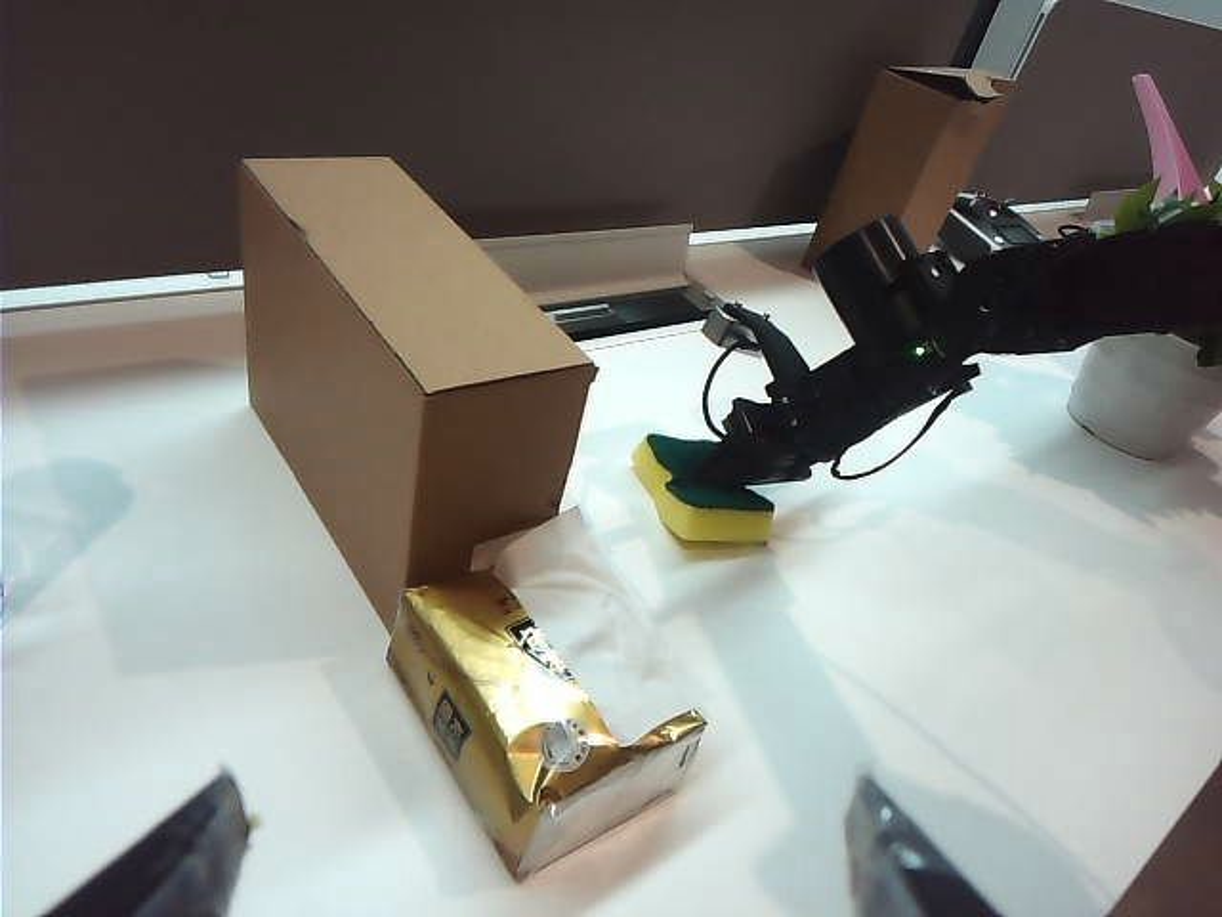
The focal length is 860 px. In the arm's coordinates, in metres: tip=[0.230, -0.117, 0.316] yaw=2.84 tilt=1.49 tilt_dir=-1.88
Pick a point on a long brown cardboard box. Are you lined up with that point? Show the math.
Long brown cardboard box: pixel (390, 375)
Going straight down, the gripper lands: below the image
Offset right in the image ~ -0.082 m
Offset up in the image ~ 0.289 m
Image right, in the arm's axes = (cos(yaw), sin(yaw)) = (cos(2.84), sin(2.84)) = (-0.955, 0.297)
Image up, in the arm's axes = (-sin(yaw), cos(yaw)) = (-0.297, -0.955)
Move = offset right * image right + offset up * image up = -0.082 * (-0.955, 0.297) + 0.289 * (-0.297, -0.955) = (-0.008, -0.300) m
New position = tip + move = (0.230, -0.117) + (-0.008, -0.300) = (0.222, -0.417) m
Length of the move = sqrt((-0.008)**2 + (-0.300)**2) = 0.300 m
Lined up (within 0.02 m)? 0.300 >= 0.02, so no
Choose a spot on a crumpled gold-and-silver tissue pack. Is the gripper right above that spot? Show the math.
Crumpled gold-and-silver tissue pack: pixel (533, 734)
Going straight down, the gripper lands: below the image
Offset right in the image ~ 0.008 m
Offset up in the image ~ 0.193 m
Image right, in the arm's axes = (cos(yaw), sin(yaw)) = (cos(2.84), sin(2.84)) = (-0.955, 0.297)
Image up, in the arm's axes = (-sin(yaw), cos(yaw)) = (-0.297, -0.955)
Move = offset right * image right + offset up * image up = 0.008 * (-0.955, 0.297) + 0.193 * (-0.297, -0.955) = (-0.065, -0.182) m
New position = tip + move = (0.230, -0.117) + (-0.065, -0.182) = (0.165, -0.299) m
Length of the move = sqrt((-0.065)**2 + (-0.182)**2) = 0.193 m
Lined up (within 0.02 m)? 0.193 >= 0.02, so no
